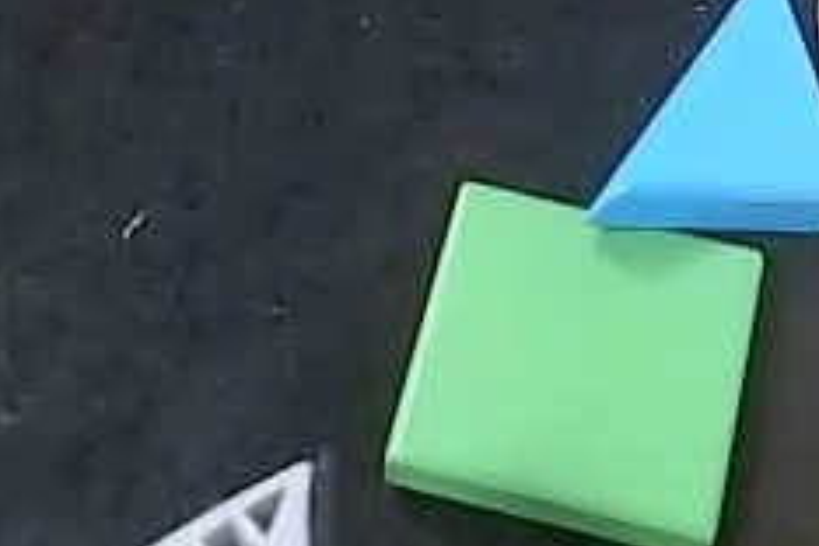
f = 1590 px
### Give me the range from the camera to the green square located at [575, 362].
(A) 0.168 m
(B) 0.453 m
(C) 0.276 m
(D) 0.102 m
(A)

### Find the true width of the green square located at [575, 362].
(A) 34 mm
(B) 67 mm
(A)

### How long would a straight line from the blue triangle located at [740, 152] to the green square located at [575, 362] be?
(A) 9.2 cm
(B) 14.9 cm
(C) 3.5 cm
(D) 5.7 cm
(C)

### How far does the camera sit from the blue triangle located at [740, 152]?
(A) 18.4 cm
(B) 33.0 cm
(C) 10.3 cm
(A)

